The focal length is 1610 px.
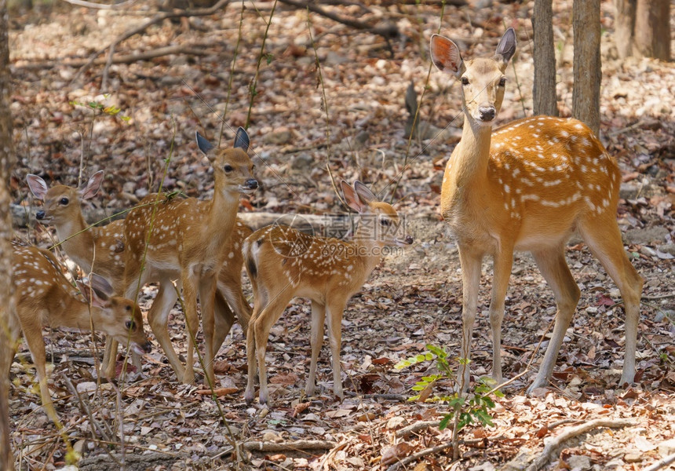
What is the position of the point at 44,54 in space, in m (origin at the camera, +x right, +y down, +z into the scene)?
(-5.16, -3.18, 28.28)

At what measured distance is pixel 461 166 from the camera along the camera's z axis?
1095cm

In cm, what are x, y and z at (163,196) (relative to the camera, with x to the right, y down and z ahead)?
(-153, -34, 1412)

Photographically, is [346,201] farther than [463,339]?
Yes

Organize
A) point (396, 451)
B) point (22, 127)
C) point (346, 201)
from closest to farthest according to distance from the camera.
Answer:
point (396, 451), point (346, 201), point (22, 127)

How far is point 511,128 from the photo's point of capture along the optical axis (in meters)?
12.5

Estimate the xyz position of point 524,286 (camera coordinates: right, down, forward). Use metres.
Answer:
(1.80, 0.49, 15.43)

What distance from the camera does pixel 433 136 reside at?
20.9 meters

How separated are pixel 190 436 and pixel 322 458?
1.11 metres

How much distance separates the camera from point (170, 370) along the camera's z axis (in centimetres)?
1352

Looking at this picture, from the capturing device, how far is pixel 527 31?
1005 inches

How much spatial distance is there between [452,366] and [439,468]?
12.5ft

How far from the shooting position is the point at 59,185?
14.7m

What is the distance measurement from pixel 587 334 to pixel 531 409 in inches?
131

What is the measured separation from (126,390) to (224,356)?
6.81 ft

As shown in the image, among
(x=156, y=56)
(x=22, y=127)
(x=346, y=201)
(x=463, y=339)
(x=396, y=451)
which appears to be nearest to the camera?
(x=396, y=451)

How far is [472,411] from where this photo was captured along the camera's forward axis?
866 cm

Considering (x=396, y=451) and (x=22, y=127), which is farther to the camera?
(x=22, y=127)

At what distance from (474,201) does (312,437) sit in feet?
6.55

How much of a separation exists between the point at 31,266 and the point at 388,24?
15627 millimetres

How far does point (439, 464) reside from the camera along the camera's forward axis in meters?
8.97

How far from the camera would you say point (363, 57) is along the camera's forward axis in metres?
26.1

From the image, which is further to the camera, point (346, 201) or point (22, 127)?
point (22, 127)
